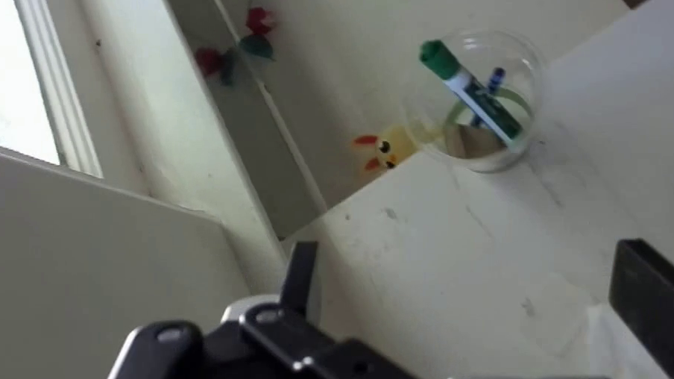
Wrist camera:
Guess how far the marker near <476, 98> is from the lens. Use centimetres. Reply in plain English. 37 centimeters from the camera.
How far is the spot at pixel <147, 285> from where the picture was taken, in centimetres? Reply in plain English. Roughly 31 centimeters.
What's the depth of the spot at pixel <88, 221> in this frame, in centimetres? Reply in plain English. 30 centimeters.
